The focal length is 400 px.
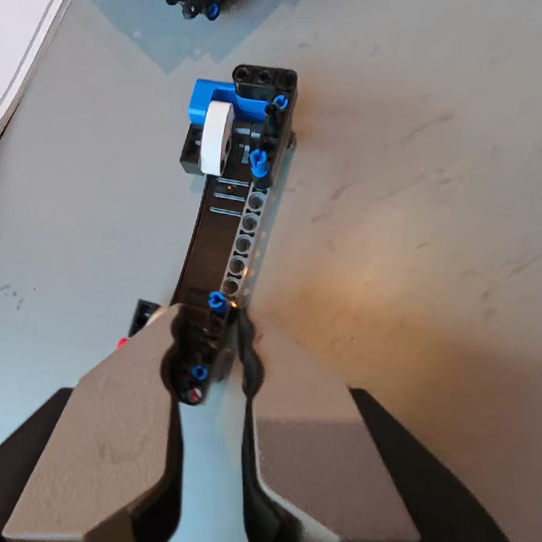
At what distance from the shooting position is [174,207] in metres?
0.182

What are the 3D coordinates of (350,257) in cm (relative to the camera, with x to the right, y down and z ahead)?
(2.9, -0.2, 16.6)

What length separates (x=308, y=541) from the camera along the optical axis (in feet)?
0.195

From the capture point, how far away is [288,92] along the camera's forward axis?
15.6 centimetres

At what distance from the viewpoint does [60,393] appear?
0.272 feet

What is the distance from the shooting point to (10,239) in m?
0.188

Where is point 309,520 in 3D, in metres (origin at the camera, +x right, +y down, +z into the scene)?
(0.006, 0.041, 0.061)

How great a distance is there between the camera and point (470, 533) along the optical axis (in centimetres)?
6.2

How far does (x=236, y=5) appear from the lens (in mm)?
204

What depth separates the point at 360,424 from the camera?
0.275 ft

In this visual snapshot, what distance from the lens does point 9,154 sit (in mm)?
201
